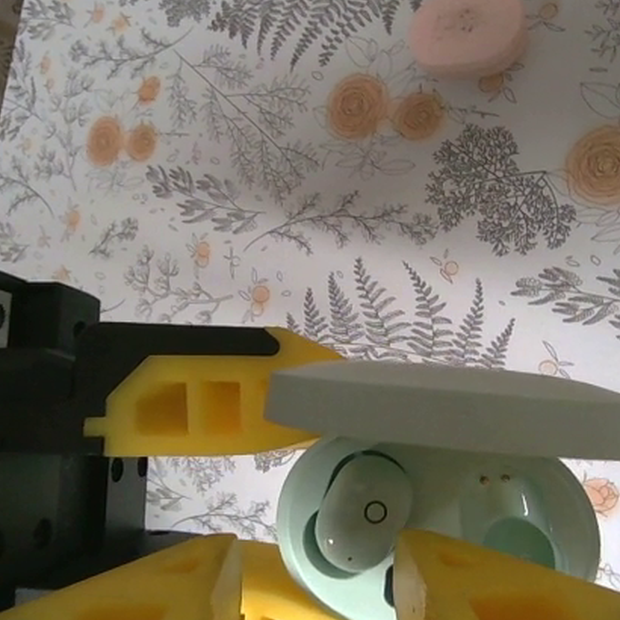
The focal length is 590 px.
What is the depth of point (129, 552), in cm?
14.2
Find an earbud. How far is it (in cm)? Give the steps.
Location: (368, 504)
Edge pixels: (336, 567), (389, 460)
Size in the image = √((389 − 336)² + (567 − 460)²) = 119 px
Real size ≈ 2.2 cm
Depth = focal length × real size / size in the image = 590 × 2.2 / 119 = 10.9 cm
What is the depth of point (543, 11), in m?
0.305
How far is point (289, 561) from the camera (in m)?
0.113
